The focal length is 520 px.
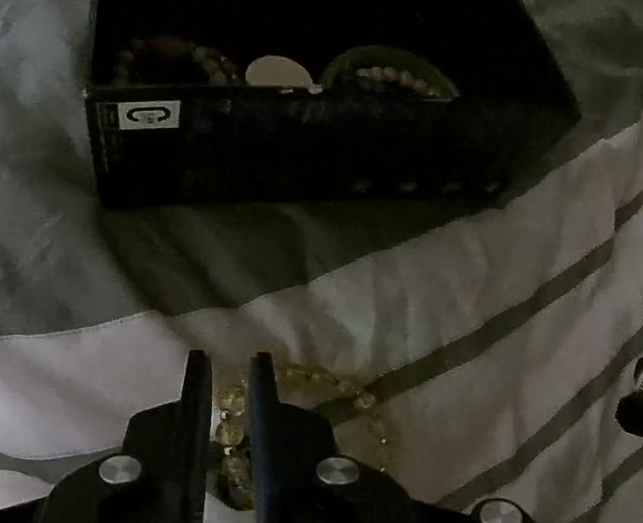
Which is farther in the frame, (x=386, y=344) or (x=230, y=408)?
(x=386, y=344)

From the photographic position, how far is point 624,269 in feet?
0.753

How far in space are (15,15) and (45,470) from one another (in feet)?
0.625

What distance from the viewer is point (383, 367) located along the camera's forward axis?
0.590ft

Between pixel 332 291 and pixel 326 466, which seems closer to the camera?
pixel 326 466

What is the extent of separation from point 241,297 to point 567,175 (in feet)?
0.535

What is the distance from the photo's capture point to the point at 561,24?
27.0cm

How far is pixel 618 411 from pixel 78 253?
19.5cm

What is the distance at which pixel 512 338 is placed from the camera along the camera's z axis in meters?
0.200

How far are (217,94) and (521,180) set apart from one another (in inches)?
6.00

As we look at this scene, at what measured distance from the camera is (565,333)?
0.687ft

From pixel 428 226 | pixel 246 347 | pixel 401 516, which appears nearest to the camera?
pixel 401 516

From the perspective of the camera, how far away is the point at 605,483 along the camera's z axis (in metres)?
0.186

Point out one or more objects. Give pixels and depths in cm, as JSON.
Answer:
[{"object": "black box", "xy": [307, 142], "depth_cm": 15.8}]

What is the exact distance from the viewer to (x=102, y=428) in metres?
0.131

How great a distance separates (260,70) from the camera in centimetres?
20.9

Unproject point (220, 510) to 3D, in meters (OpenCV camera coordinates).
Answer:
(-0.025, 0.067, 0.127)

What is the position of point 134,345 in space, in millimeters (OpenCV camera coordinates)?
(-53, 24, 140)
